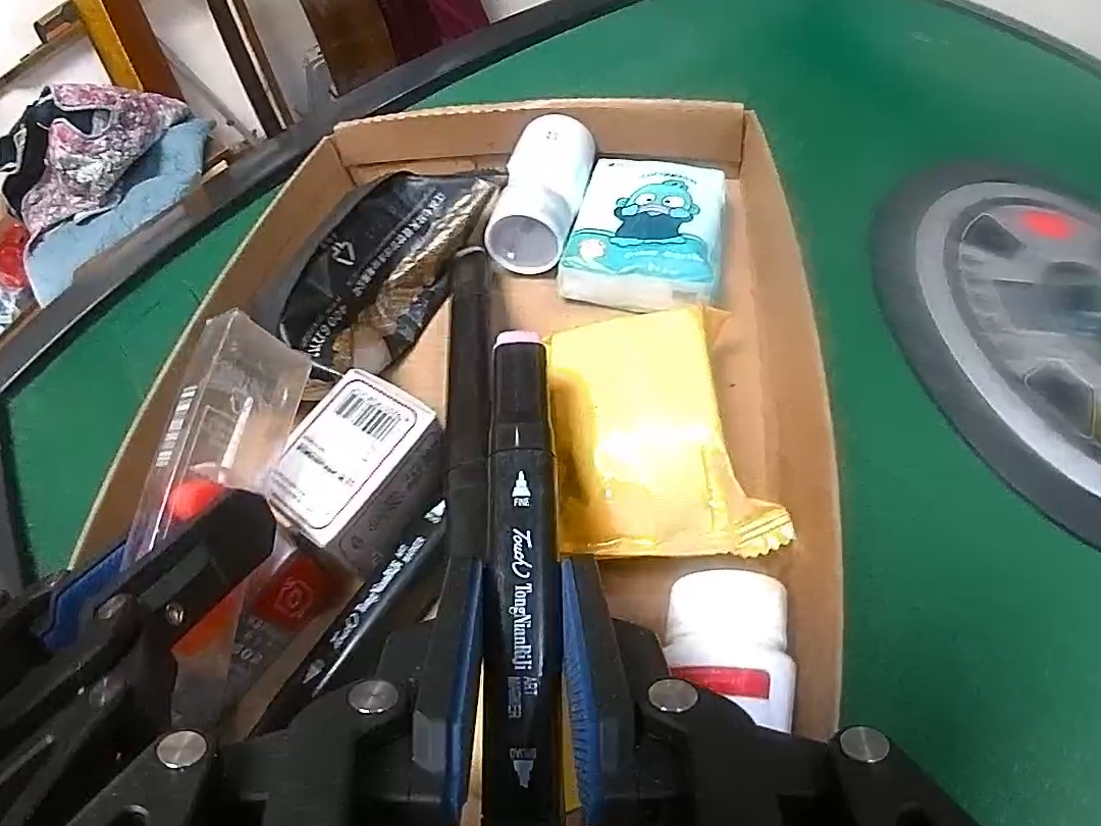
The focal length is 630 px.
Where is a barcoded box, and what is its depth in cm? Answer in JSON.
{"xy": [356, 464], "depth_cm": 15.4}
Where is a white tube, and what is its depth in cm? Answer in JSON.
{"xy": [539, 196], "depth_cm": 21.5}
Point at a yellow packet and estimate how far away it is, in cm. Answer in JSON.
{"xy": [650, 432], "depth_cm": 15.4}
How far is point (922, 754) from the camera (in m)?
0.119
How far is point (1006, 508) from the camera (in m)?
0.150
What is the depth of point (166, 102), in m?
1.301
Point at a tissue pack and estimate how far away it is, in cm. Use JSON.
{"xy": [646, 236], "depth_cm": 20.8}
